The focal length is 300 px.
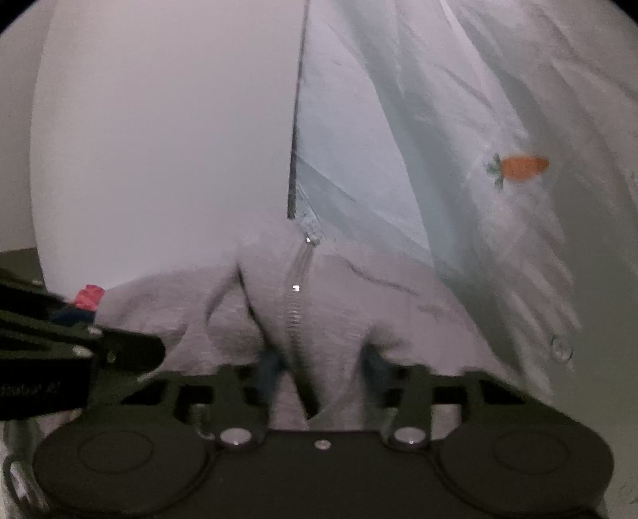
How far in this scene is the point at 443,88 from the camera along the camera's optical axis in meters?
0.280

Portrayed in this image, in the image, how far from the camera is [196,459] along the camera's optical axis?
45 millimetres

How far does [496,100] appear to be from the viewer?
0.769 feet

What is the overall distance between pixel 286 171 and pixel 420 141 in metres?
0.200

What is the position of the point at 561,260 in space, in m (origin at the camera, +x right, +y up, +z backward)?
(0.223, 0.014, -0.214)

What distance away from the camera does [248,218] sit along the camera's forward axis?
0.418m

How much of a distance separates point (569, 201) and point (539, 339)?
14.8 centimetres

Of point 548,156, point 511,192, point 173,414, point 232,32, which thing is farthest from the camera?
point 232,32

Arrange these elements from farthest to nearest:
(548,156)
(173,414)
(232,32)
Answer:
1. (232,32)
2. (548,156)
3. (173,414)

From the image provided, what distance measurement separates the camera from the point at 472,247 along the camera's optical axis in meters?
0.315

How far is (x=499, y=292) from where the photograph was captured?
29.4 centimetres

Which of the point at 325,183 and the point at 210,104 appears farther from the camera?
the point at 325,183

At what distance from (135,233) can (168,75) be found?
0.218 meters

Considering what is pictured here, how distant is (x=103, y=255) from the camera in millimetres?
322

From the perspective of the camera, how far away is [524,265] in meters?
0.258

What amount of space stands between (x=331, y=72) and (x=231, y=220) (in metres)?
0.267

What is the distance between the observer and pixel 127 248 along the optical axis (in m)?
0.339

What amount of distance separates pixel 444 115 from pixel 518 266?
0.626 feet

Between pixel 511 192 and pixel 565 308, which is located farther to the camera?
pixel 511 192

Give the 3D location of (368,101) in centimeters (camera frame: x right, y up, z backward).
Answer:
(6.1, 24.3, -36.2)

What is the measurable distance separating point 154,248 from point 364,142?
32.6 centimetres

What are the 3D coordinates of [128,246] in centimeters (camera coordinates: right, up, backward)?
(-26.6, 3.9, -34.0)
